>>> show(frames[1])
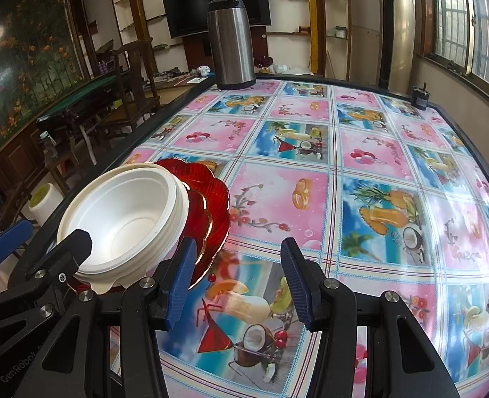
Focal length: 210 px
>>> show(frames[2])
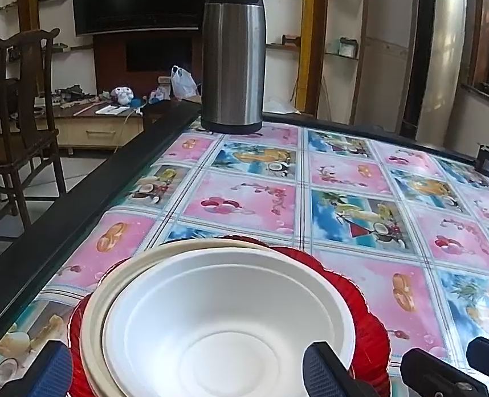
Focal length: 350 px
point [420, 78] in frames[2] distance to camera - 193 cm
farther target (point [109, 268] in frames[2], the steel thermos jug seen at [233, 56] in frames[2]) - the steel thermos jug seen at [233, 56] in frames[2]
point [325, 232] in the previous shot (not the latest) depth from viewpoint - 22 cm
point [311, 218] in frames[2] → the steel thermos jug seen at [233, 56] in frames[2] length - 37 cm
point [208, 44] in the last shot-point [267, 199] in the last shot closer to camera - point [267, 199] in the last shot
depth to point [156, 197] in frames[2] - 42 cm
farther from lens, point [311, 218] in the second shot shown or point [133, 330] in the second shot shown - point [311, 218] in the second shot shown
